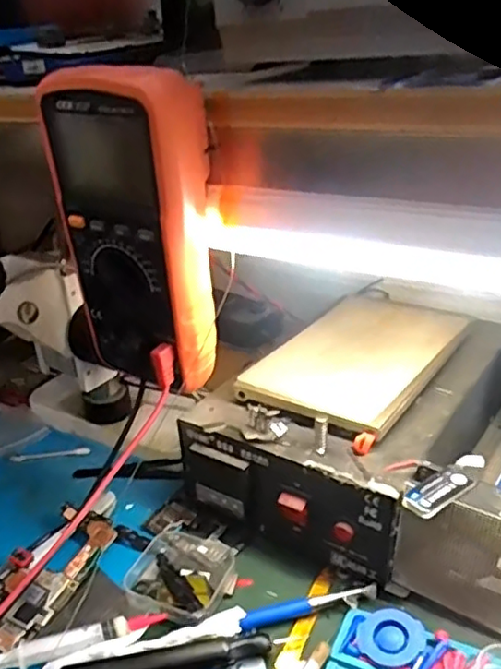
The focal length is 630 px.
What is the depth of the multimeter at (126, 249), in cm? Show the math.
Edges: (115, 65), (152, 382)
Real size ≈ 18.4 cm
Size in the image = sqrt((152 - 115)^2 + (382 - 65)^2) = 319 px
Depth = focal length * real size / size in the image = 630 * 18.4 / 319 = 36.3 cm
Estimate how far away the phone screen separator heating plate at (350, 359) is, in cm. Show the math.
Edges: (234, 387), (468, 320)
Real size ≈ 18.5 cm
Size in the image = sqrt((468 - 234)^2 + (387 - 320)^2) = 243 px
Depth = focal length * real size / size in the image = 630 * 18.5 / 243 = 48.0 cm
